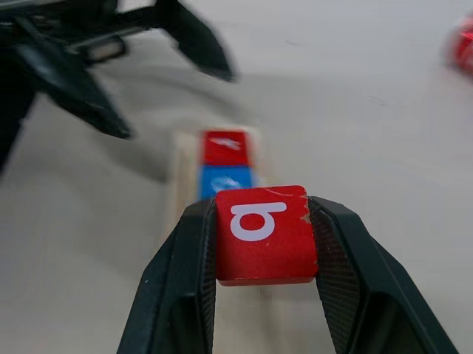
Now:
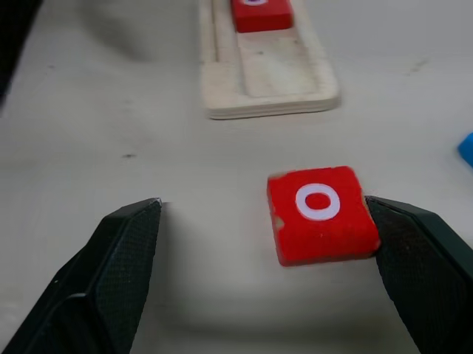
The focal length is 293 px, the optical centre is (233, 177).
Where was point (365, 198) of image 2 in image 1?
on the gripper
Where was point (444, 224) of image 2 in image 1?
on the gripper
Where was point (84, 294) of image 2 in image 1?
on the gripper
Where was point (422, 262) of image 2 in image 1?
on the gripper
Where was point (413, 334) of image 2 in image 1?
on the gripper
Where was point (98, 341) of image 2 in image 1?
on the gripper
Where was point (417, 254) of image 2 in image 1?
on the gripper
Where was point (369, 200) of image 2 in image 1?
on the gripper
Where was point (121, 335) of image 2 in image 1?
on the gripper
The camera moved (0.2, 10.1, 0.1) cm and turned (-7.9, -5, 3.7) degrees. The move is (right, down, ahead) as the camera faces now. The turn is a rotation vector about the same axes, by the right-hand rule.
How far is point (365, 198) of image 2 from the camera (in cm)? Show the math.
In image 1: it moves with the camera, so can't triangulate
Depth ≈ 9.6 cm
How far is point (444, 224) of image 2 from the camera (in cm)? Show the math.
In image 1: it moves with the camera, so can't triangulate
Depth ≈ 7.1 cm
